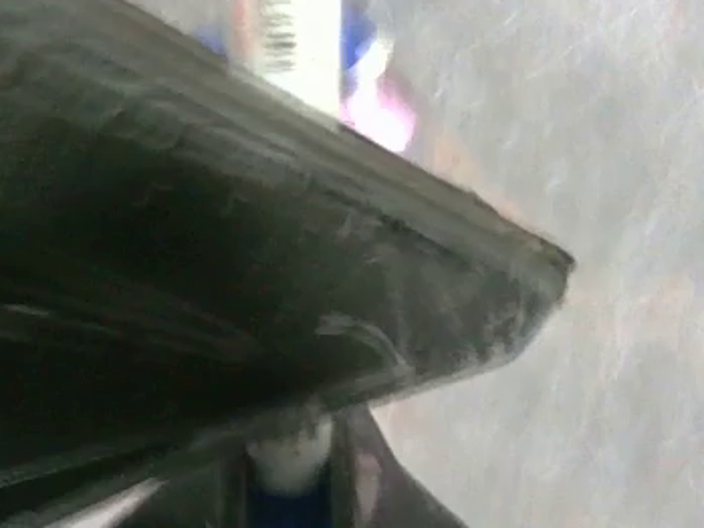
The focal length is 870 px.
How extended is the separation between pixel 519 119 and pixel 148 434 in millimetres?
202

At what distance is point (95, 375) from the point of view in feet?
0.306

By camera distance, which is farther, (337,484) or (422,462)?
(422,462)

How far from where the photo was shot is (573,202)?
0.948 ft

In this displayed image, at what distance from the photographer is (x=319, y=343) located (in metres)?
0.099

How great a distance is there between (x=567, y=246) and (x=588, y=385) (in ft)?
0.225

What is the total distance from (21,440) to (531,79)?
20.8 cm

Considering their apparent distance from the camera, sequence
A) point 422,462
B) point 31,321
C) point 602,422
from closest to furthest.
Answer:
point 31,321
point 602,422
point 422,462

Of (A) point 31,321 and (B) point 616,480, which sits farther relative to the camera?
(B) point 616,480

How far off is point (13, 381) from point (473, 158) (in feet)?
0.704

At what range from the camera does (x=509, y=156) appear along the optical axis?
0.926ft

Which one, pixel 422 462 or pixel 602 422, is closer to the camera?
pixel 602 422

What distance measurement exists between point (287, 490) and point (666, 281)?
232mm

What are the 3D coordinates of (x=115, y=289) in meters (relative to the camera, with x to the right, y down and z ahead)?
(-0.024, 0.003, 0.088)

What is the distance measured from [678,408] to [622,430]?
2.4 cm

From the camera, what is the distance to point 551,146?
27.8 centimetres

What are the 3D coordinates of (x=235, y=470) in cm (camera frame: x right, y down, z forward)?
(-1.4, 2.5, 10.2)

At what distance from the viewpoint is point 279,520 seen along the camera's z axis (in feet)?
0.330

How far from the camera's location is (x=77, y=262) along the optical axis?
0.084 metres

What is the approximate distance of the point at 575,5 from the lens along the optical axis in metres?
0.249

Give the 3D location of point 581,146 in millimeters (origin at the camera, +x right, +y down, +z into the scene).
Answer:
(71, -36, 276)

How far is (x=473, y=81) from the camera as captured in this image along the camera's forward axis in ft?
0.882

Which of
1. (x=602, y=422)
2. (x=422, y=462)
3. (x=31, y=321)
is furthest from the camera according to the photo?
(x=422, y=462)
